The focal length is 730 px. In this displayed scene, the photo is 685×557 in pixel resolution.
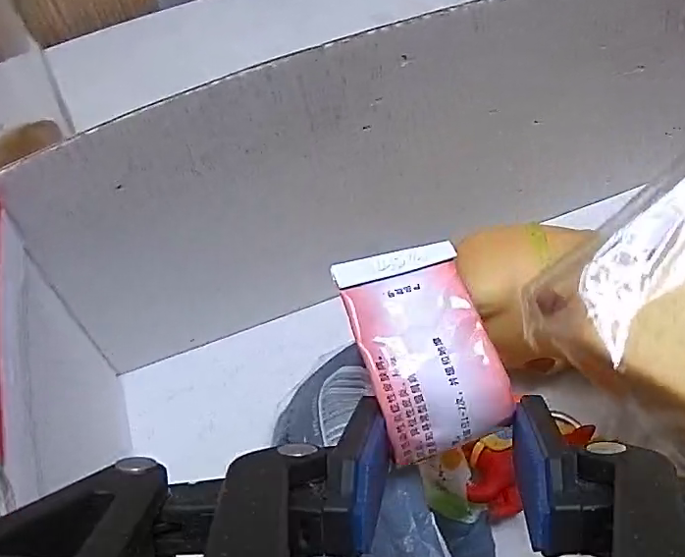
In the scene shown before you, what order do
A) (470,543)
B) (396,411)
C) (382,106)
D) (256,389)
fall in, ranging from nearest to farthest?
(396,411)
(470,543)
(382,106)
(256,389)

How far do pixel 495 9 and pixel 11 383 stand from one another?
17.2 centimetres

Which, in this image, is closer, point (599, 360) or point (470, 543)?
point (599, 360)

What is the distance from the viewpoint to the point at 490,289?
8.52 inches

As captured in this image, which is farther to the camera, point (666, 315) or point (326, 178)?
point (326, 178)

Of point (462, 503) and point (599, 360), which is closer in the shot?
point (599, 360)

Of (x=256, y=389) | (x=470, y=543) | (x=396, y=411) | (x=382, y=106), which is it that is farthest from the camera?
(x=256, y=389)

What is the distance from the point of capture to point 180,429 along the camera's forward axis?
0.850 ft

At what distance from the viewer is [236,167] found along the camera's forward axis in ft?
0.73

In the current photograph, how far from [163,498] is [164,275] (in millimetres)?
155

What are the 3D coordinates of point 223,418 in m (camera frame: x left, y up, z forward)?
(0.043, -0.050, 0.259)

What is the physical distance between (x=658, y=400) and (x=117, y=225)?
0.541ft

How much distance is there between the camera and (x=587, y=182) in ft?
0.90

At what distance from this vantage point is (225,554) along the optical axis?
7.9cm

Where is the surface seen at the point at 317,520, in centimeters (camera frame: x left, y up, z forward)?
(0.4, -3.6, 10.5)

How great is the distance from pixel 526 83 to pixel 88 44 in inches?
12.52

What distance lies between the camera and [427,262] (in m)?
0.16

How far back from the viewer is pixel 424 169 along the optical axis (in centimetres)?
24.7

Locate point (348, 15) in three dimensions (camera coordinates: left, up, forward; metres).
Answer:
(-0.001, 0.151, 0.405)

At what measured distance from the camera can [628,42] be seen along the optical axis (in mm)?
228

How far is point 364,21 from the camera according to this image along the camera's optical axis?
399 mm

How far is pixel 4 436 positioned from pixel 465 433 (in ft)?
0.34

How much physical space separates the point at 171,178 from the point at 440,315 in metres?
0.10
